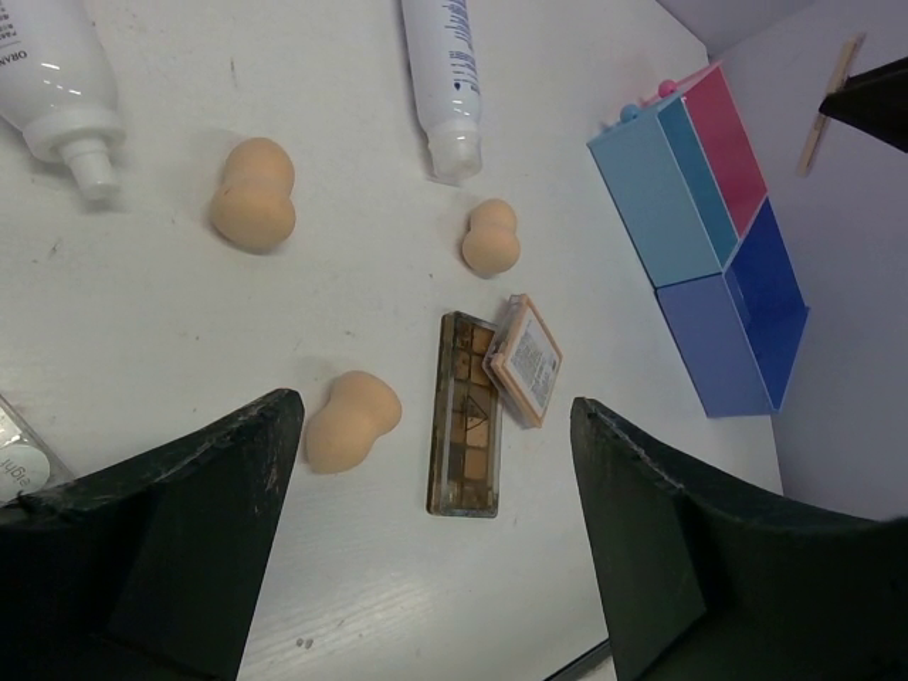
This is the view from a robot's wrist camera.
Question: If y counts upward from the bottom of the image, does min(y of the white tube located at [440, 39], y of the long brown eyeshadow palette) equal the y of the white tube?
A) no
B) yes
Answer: A

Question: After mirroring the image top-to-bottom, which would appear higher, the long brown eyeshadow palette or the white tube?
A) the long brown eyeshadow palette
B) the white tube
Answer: A

